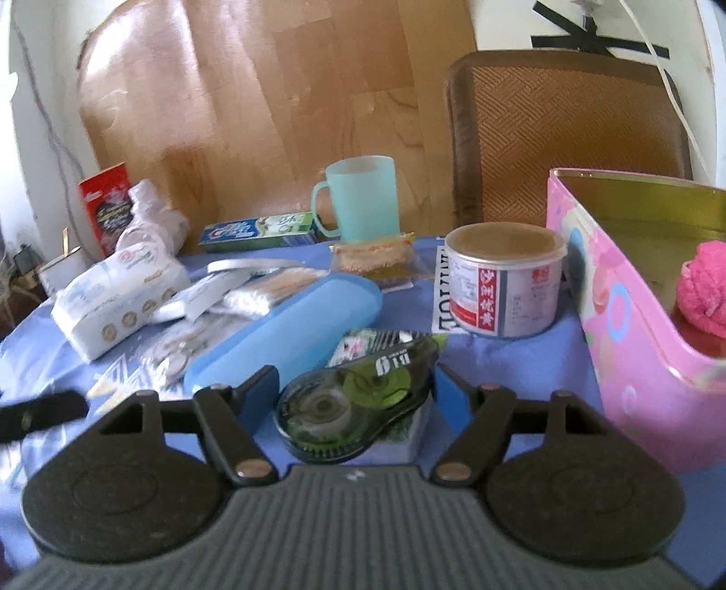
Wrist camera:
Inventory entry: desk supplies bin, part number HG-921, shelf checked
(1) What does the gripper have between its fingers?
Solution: A glossy dark green plastic object
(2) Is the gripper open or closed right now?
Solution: It is partly open, with its fingers apart on either side of an object.
(3) Is the red label @ (487, 301) less than 0.4 m away from where the picture was taken? Reply YES or NO.
Solution: YES.
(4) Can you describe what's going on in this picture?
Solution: A black two-fingered gripper reaches over a table covered with a blue cloth, with a glossy dark green object between its fingertips. Around it are a light blue case, a pale teal mug, a round tub, white packages and a pink box. A wooden panel and a brown woven chair back stand behind the table.
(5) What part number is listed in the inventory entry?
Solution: HG-921
